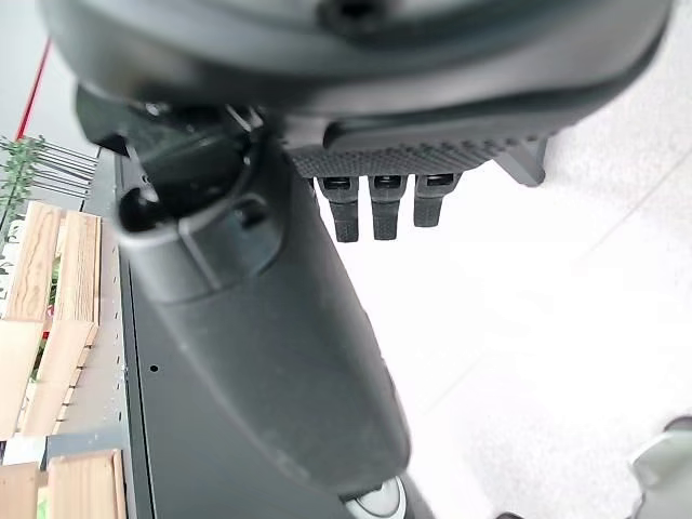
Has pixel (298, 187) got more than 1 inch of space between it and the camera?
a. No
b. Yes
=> b
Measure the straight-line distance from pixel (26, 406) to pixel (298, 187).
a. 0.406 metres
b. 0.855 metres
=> b
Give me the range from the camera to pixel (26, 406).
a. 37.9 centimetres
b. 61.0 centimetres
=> b
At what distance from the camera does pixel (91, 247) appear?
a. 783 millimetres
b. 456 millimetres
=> a
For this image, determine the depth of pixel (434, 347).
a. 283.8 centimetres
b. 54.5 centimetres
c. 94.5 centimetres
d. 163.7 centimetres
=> b
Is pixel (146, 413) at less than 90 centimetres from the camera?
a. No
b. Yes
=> b
